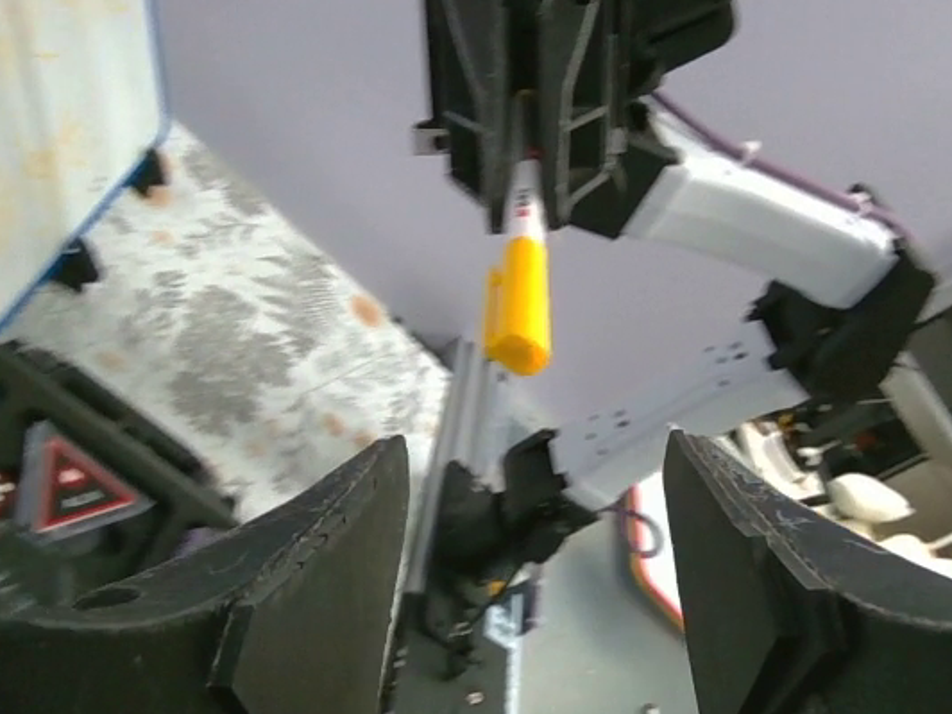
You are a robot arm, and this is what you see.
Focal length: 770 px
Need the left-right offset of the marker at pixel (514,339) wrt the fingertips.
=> left 0.6 cm
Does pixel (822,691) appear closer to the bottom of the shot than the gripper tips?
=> yes
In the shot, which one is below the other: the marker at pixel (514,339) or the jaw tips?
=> the jaw tips
